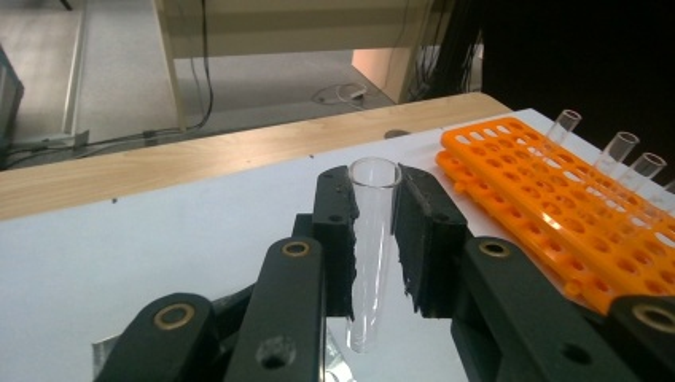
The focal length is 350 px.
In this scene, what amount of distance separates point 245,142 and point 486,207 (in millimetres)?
291

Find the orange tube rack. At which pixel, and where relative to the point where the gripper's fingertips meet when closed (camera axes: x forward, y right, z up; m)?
[557, 198], offset (0.207, 0.195, -0.005)

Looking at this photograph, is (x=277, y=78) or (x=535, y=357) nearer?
(x=535, y=357)

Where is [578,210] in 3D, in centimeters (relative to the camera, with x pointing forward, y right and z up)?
(30.4, 21.4, -1.8)

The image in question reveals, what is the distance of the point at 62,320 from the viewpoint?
23.1 cm

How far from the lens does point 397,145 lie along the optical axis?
43.4 centimetres

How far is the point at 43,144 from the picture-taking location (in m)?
1.370

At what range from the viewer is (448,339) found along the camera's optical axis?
0.253 m

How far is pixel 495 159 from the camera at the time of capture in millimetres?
350

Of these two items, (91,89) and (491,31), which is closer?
(491,31)

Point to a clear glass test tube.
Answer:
(370, 245)

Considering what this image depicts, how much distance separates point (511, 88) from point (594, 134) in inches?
14.68

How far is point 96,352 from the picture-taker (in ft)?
0.504

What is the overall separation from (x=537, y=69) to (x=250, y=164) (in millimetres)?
1141

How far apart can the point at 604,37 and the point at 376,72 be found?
1.206 meters

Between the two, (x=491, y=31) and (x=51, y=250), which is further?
(x=491, y=31)

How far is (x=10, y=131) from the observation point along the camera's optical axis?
1320mm

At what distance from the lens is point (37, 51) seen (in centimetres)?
196.9

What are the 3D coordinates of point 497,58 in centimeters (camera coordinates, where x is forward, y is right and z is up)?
(131.9, 61.4, 51.1)
